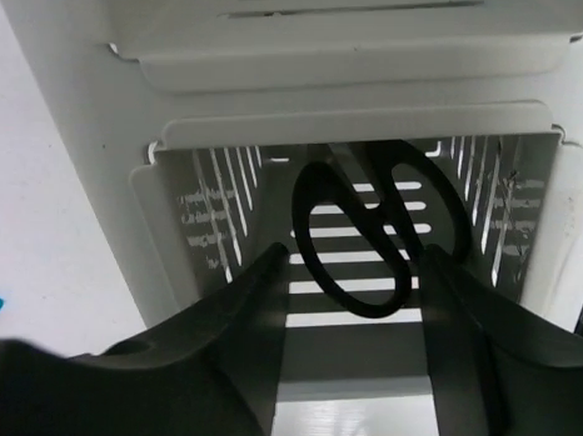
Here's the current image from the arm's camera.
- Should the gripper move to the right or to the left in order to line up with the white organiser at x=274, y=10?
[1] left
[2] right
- 1
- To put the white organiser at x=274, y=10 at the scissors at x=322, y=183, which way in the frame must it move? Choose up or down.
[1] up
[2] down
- 2
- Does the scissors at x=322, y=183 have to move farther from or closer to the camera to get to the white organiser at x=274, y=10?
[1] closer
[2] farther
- 1
